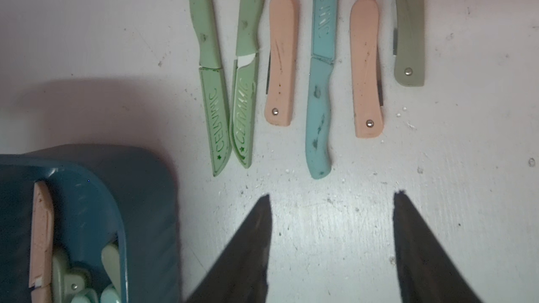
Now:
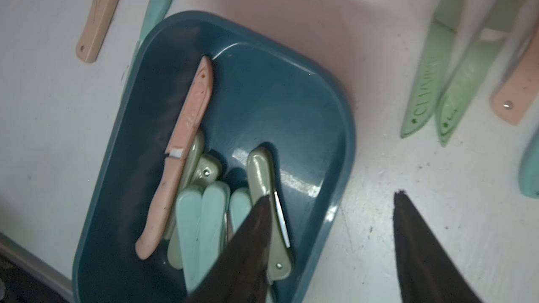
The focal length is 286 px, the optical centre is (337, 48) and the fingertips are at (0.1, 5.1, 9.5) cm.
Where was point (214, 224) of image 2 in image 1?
out of view
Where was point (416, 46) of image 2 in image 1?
[200, 93]
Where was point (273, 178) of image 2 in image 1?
[122, 266]
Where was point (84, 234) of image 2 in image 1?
out of view
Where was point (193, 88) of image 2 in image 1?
[35, 215]
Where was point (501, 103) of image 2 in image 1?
[271, 112]
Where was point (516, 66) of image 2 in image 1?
[269, 78]
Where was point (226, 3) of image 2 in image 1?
[41, 124]
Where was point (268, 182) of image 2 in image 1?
[123, 270]
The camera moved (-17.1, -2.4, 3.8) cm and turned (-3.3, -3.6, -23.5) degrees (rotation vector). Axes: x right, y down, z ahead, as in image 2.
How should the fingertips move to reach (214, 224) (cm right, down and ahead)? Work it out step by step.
In image 1: out of view, so can't triangulate
Depth by eye ≈ 23.7 cm
Right of the camera ≈ -10.2 cm
Down from the camera ≈ 13.6 cm
From the fingertips = (right, down, depth) - fingertips = (-10.2, 13.6, 23.7) - (0.1, 5.1, 9.5) = (-10.3, 8.5, 14.2) cm
Would the fingertips close on that exact spot? no
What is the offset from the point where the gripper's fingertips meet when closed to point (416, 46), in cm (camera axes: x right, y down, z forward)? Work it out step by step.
In image 1: (200, 93)
Lens distortion: small
With the camera's turn undone = (200, 93) rotated by (3.3, 3.6, 23.5) degrees = (218, 23)
Parallax in x = 218 - 416 = -198 px
Pixels from centre = 218 - 337 = -119 px
Depth = (focal length × move right - pixels from centre × move ahead) / parallax = (286 × (-17.1) - (-119) × 3.8) / (-198) = (-4890.6 - (-452.2)) / (-198) = -4438.4 / (-198) = 22.4 cm
Right of the camera = (x - centre x) × depth / focal length = (416 - 337) × 22.4 / 286 = 6.2 cm
Down from the camera = (y - centre y) × depth / focal length = (46 - 48) × 22.4 / 286 = -0.2 cm
From the fingertips = (right, down, depth) - fingertips = (6.2, -0.2, 22.4) - (0.1, 5.1, 9.5) = (6.1, -5.3, 12.9) cm
Would the fingertips close on that exact spot? no
